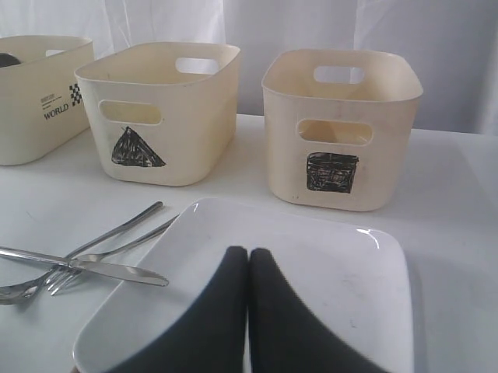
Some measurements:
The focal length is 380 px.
How far in front of the end effector tip, along its axis, is the plate at x=327, y=271? Use a full sentence.
Answer:
Along the tool axis, the plate at x=327, y=271 sits beyond the tool tip by 20.6 centimeters.
Figure out whether the plate at x=327, y=271 lies left or right of the hand. Use a full sentence.
Answer:
To center on the plate at x=327, y=271, the arm must translate right.
